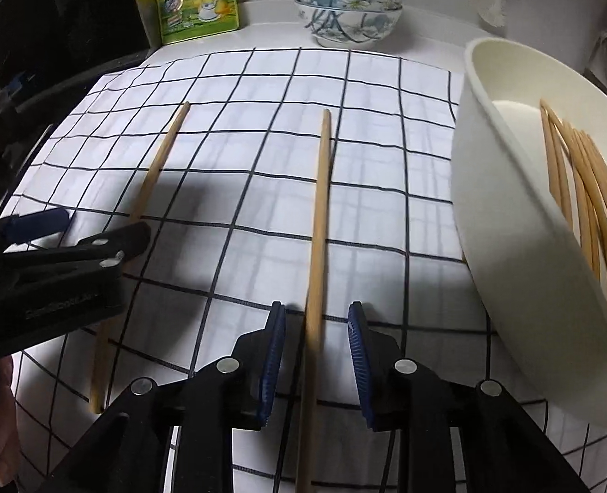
**distance camera point 240,294
Answer in mm.**
133

**distance camera point 340,120
Answer in mm.**
189

**distance camera point 197,395
Answer in mm.**
65

**distance camera point 475,333
Answer in mm.**
118

